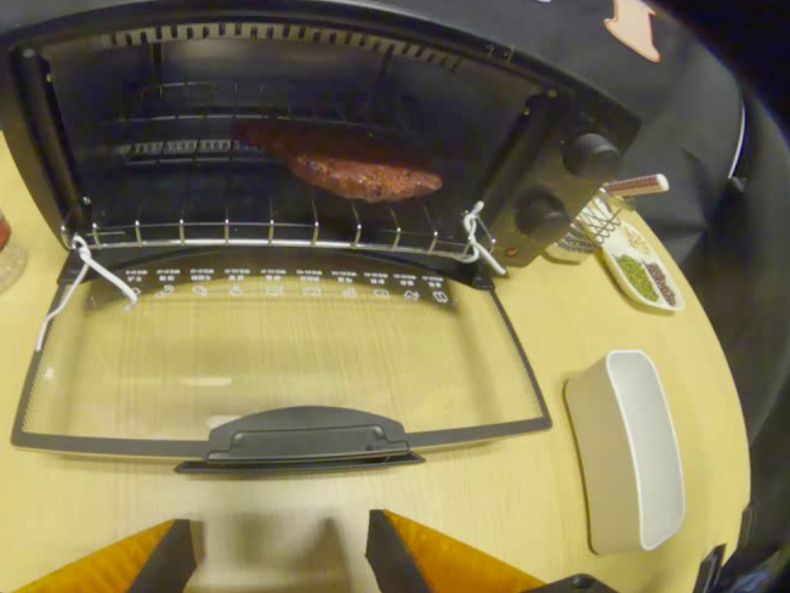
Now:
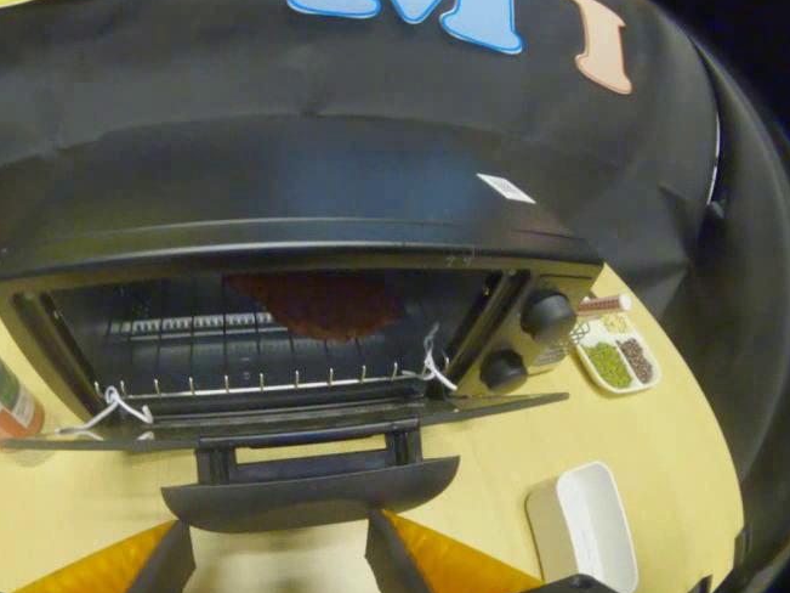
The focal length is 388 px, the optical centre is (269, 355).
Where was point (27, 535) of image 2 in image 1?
out of view
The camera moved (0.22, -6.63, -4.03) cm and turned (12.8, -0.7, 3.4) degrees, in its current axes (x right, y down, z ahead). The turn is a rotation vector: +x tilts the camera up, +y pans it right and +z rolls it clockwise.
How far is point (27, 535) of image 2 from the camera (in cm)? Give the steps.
In image 1: out of view, so can't triangulate
Depth ≈ 21.4 cm
